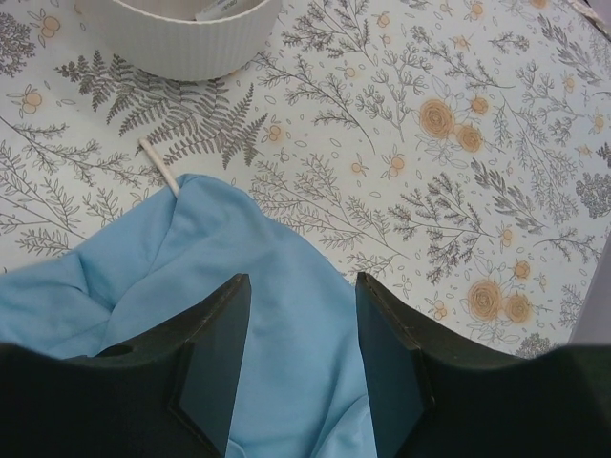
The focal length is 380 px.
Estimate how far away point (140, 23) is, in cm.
21.0
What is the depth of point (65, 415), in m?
0.04
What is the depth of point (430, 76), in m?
0.37
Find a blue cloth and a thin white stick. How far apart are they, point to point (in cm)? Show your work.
Blue cloth: pixel (151, 264), depth: about 27.1 cm
Thin white stick: pixel (145, 143), depth: about 28.0 cm
Offset in the image plane: about 9.0 cm
Depth offset = 28.0 - 27.1 = 0.9 cm
Distance = sqrt(offset in the image plane^2 + depth offset^2) = sqrt(9.0^2 + 0.9^2) = 9.0 cm
